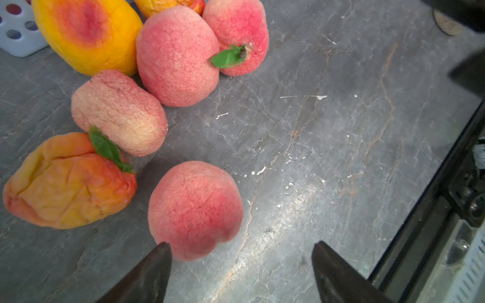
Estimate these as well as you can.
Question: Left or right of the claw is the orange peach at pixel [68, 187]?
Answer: left

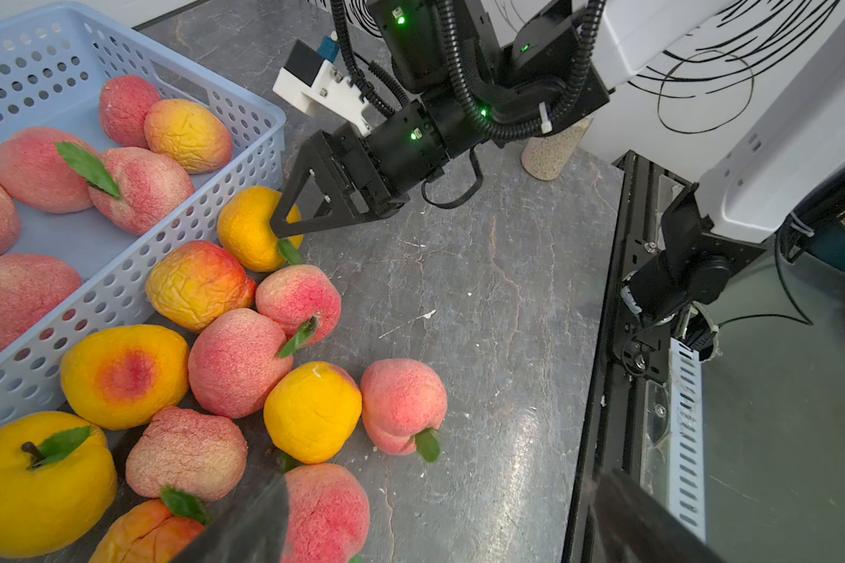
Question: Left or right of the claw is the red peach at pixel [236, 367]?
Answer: left

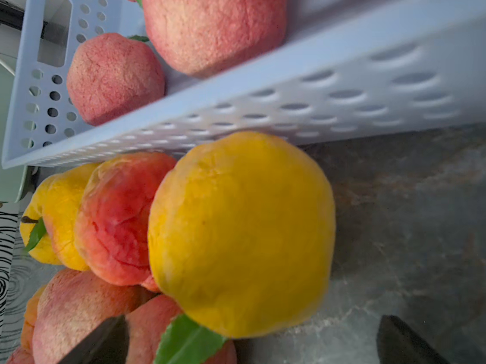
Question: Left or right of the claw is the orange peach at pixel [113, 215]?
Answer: left

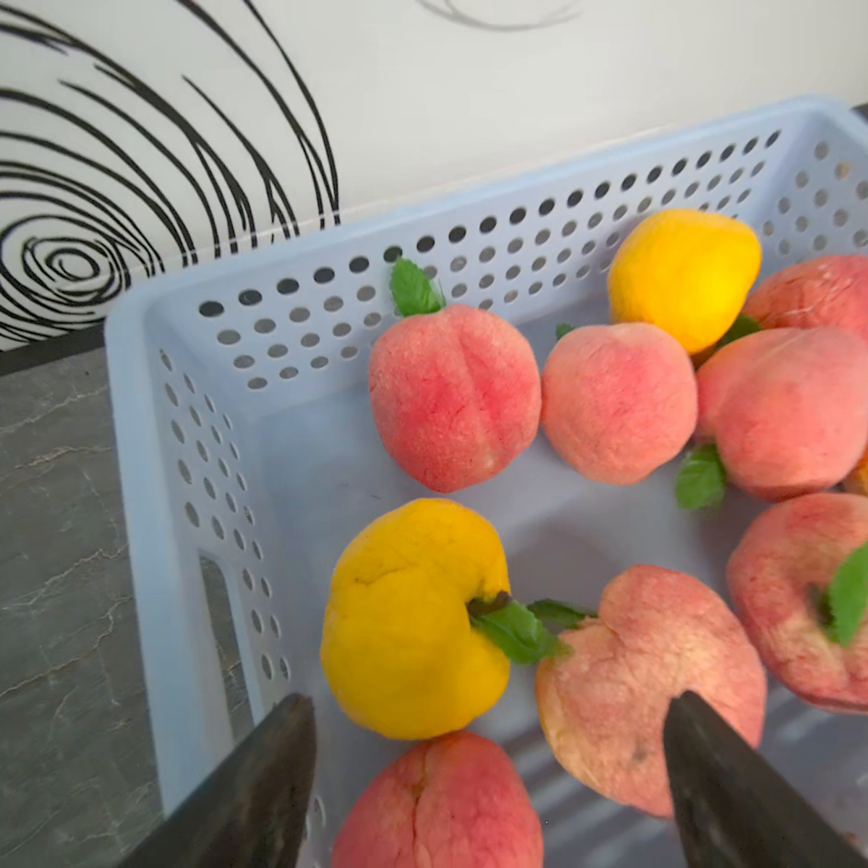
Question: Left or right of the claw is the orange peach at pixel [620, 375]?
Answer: right

